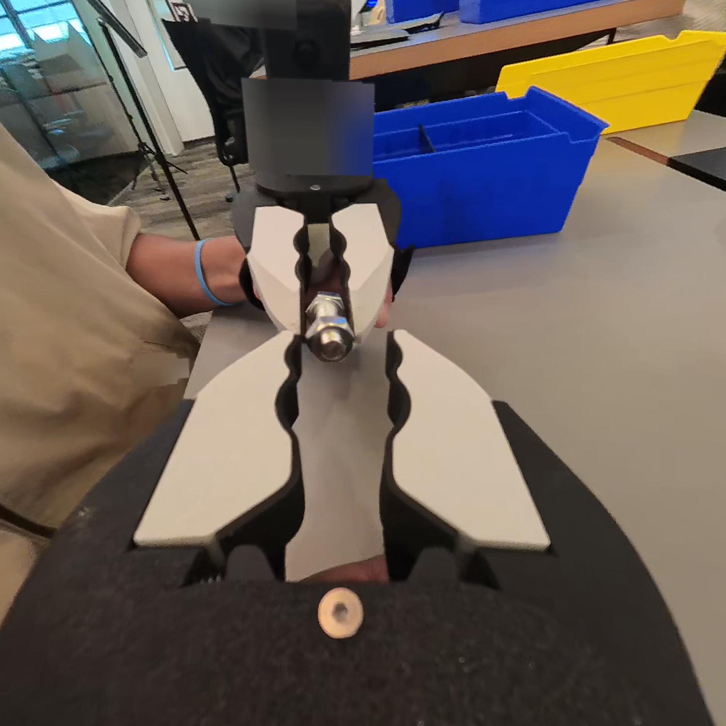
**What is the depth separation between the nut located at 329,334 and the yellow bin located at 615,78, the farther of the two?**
40.9 centimetres

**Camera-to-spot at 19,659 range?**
4.6 centimetres

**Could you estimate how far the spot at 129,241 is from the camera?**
35.8 centimetres

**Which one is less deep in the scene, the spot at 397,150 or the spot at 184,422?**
The spot at 184,422

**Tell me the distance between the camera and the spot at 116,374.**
30.1 centimetres

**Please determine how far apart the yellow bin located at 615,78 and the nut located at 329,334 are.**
68.7 centimetres

